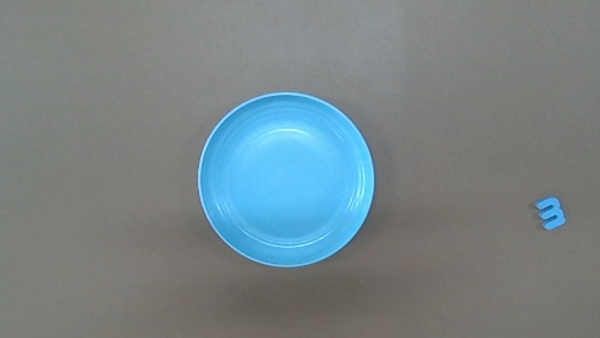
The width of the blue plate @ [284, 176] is 19.7 centimeters.
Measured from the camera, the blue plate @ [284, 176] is 54.7 centimeters away.
